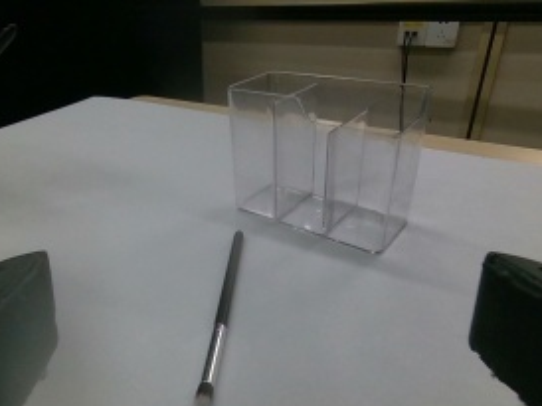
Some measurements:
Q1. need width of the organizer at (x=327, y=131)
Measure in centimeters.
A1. 12.9

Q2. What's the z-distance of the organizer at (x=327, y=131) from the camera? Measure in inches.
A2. 10.7

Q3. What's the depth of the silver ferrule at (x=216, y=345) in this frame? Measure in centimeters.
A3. 22.8

